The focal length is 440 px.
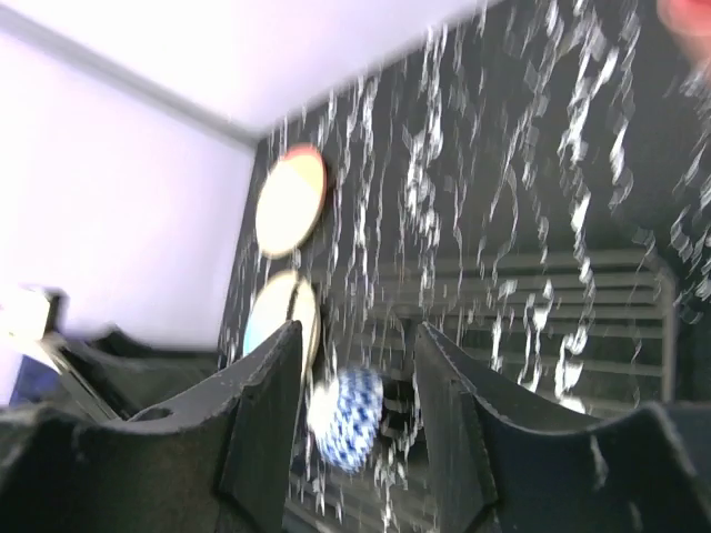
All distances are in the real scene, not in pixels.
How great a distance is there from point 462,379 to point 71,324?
32.95 inches

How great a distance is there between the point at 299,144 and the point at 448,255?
0.467m

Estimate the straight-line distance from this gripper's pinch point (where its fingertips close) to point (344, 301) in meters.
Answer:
0.499

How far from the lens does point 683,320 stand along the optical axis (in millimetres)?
345

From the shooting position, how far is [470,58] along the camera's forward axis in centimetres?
58.9

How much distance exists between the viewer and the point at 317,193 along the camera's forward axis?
75.5 cm

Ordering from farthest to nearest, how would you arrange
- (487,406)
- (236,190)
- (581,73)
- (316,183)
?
(236,190) > (316,183) > (581,73) > (487,406)

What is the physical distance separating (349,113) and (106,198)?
0.476 metres

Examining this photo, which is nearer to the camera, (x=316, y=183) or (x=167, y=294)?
(x=316, y=183)

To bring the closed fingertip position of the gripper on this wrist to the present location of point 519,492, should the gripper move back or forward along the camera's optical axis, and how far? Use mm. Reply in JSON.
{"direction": "back", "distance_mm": 93}

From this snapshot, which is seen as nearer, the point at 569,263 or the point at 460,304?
the point at 569,263

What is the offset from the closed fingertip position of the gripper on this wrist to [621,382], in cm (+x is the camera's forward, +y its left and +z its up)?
(21.6, -22.4, -7.5)

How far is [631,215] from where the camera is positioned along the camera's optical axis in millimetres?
392

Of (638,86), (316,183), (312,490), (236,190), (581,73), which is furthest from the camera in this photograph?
(236,190)

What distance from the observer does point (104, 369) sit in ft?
1.121

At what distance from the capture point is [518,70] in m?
0.526

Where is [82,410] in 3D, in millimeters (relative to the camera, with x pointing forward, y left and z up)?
(348, 224, -112)

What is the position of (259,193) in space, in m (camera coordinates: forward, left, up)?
(0.938, 0.217, 0.167)

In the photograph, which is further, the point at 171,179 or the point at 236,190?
the point at 236,190

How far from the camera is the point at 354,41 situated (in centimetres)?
70.9

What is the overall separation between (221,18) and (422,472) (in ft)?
2.358

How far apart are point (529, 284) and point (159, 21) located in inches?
27.67

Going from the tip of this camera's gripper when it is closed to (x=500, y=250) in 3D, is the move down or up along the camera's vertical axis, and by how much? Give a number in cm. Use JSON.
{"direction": "up", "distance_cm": 4.2}

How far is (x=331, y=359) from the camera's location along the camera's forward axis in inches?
25.03

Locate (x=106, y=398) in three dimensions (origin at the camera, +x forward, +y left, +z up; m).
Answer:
(0.343, 0.202, -0.101)

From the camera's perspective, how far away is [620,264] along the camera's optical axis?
1.276 ft
